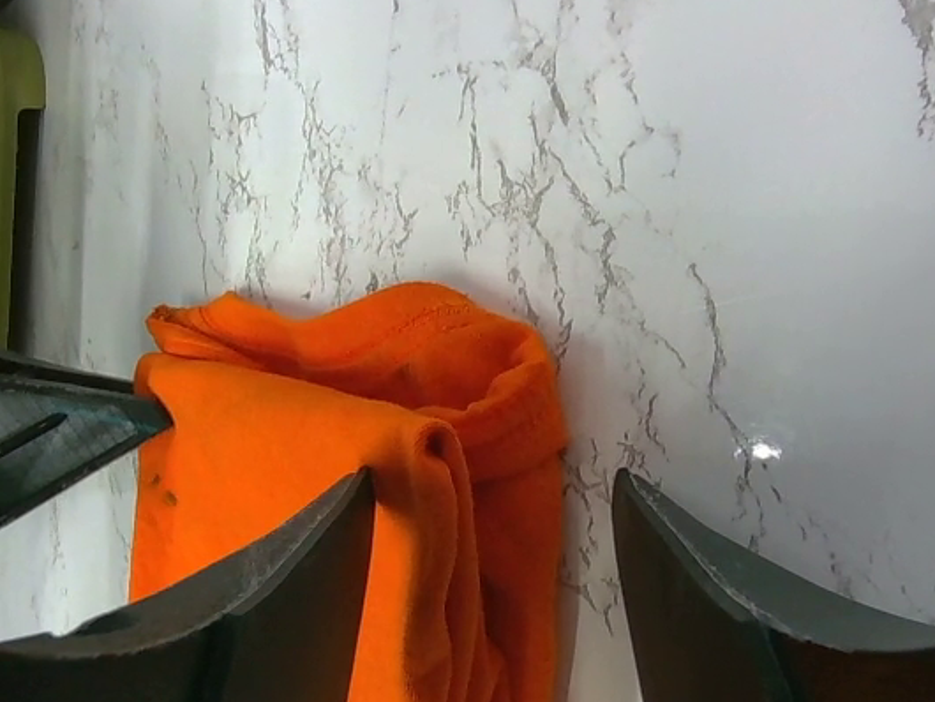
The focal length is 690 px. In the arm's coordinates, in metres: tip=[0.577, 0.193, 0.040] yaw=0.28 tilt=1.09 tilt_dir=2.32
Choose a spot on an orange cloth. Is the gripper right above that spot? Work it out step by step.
Orange cloth: pixel (424, 388)
Going straight down, the gripper lands at: (532, 486)
Offset right in the image ≈ -0.031 m
Offset up in the image ≈ 0.023 m
Image right, in the arm's axes = (cos(yaw), sin(yaw)) = (cos(0.28), sin(0.28)) = (0.961, 0.276)
Image up, in the arm's axes = (-sin(yaw), cos(yaw)) = (-0.276, 0.961)
Move = offset right × image right + offset up × image up = -0.031 × (0.961, 0.276) + 0.023 × (-0.276, 0.961) = (-0.036, 0.014) m
Goal = tip + move = (0.577, 0.193) + (-0.036, 0.014) = (0.541, 0.207) m
Distance to move = √((-0.036)² + 0.014²) = 0.039 m
Lined up (within 0.02 m)? 0.039 ≥ 0.02, so no
